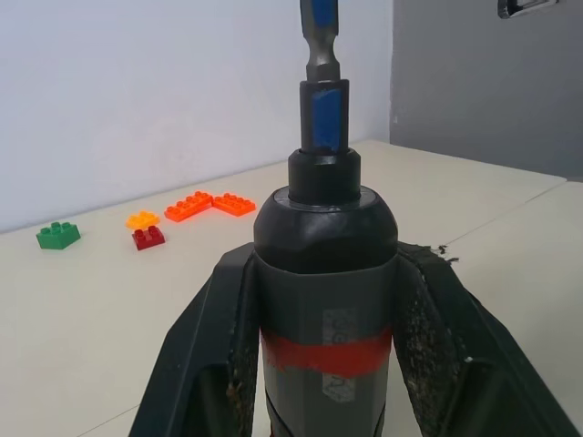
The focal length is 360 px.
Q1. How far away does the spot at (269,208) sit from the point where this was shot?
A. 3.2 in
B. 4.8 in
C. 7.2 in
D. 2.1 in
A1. A

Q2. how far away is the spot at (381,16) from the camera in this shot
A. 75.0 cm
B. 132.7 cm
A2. A

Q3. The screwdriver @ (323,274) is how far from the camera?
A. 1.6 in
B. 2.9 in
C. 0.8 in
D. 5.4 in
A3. B

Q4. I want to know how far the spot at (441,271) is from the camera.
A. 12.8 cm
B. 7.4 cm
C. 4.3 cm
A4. B

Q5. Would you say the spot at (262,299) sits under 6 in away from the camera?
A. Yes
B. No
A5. A

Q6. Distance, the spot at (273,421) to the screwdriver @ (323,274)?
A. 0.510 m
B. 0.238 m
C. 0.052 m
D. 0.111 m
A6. C

